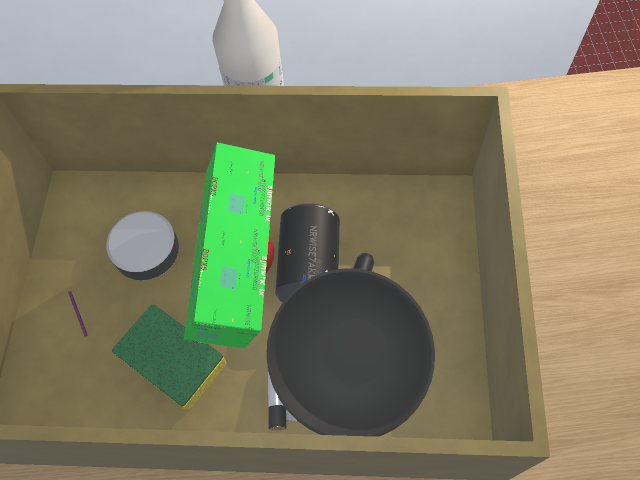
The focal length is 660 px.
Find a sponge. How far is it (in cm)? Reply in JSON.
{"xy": [169, 357], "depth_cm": 75.5}
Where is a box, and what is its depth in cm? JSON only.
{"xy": [231, 248], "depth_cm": 68.2}
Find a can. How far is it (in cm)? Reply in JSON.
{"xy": [142, 245], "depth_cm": 81.7}
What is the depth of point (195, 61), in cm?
129.5
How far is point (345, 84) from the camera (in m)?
1.407
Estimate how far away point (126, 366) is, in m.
0.785
